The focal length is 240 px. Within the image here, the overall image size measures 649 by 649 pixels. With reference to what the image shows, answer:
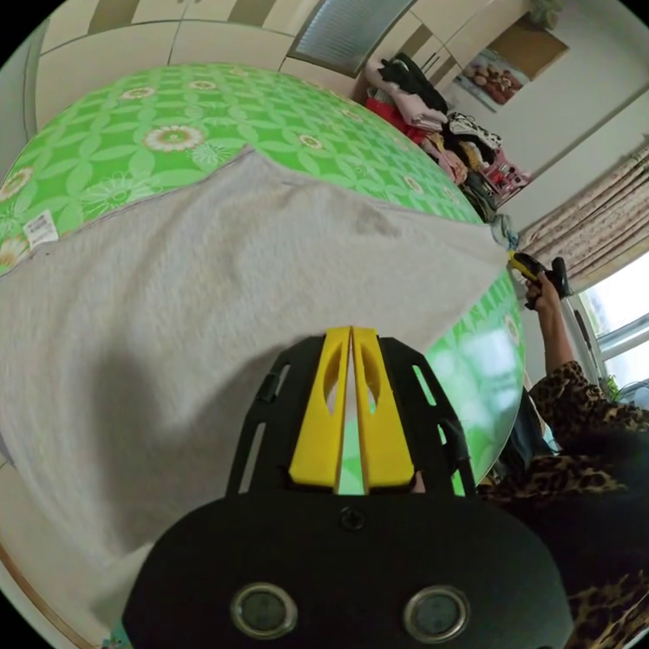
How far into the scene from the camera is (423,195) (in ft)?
1.995

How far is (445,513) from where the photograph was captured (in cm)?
4.2

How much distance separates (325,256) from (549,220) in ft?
8.519

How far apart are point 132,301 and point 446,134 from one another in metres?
2.412

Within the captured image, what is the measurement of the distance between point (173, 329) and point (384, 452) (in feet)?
0.650

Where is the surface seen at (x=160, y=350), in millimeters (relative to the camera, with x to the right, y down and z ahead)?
(-138, 21, 178)

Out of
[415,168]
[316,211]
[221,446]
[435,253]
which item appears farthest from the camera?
[415,168]

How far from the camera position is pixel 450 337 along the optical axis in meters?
0.377

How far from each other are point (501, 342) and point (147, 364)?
64.7cm

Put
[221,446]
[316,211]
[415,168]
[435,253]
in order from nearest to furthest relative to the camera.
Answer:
[221,446] → [316,211] → [435,253] → [415,168]

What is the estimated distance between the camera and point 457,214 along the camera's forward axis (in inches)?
27.43

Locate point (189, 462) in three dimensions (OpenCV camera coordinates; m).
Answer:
(-0.108, 0.106, 0.157)

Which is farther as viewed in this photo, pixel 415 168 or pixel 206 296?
pixel 415 168

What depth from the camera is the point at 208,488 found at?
0.507ft

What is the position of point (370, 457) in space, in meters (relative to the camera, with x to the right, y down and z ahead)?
(0.013, 0.039, 0.064)

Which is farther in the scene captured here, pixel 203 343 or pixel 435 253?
pixel 435 253

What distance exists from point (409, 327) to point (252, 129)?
1.556 feet

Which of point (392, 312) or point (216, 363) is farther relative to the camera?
point (392, 312)

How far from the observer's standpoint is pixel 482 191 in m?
1.785

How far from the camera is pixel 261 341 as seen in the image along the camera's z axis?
0.224m

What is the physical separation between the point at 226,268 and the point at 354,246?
0.594ft

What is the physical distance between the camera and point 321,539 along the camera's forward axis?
0.136 feet

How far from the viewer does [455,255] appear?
495 mm
